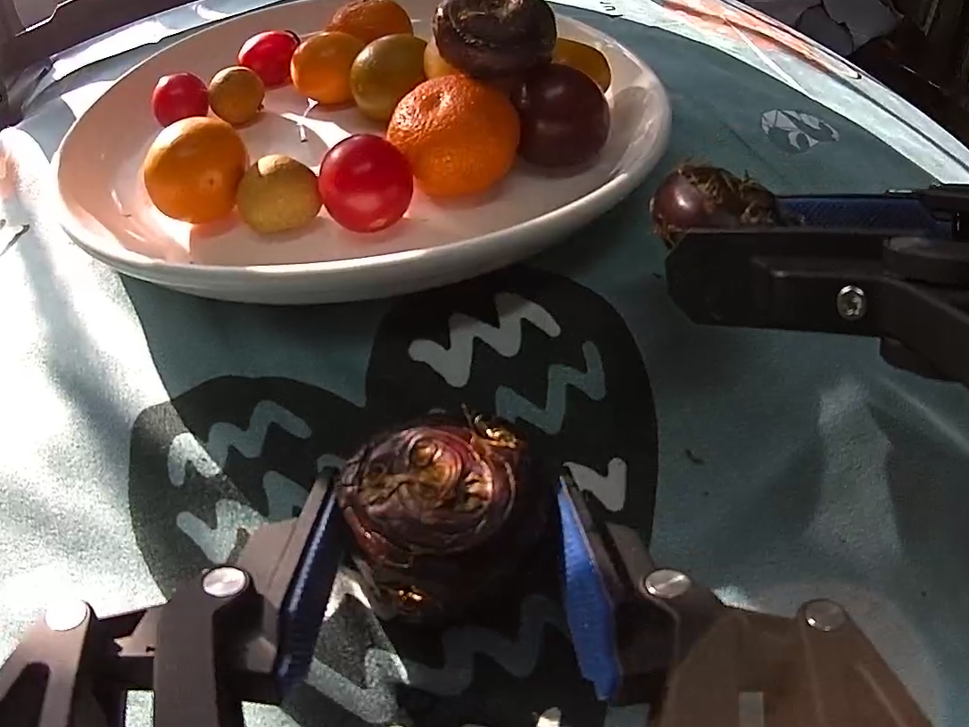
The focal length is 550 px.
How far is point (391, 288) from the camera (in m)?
0.14
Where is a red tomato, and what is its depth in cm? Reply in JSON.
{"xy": [366, 182], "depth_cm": 15.8}
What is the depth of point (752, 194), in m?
0.10
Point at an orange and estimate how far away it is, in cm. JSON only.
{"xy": [455, 129], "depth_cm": 16.4}
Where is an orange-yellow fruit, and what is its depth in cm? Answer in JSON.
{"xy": [321, 61], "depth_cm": 21.8}
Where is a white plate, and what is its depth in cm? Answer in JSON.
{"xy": [88, 182], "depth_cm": 17.7}
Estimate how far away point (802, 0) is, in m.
0.71
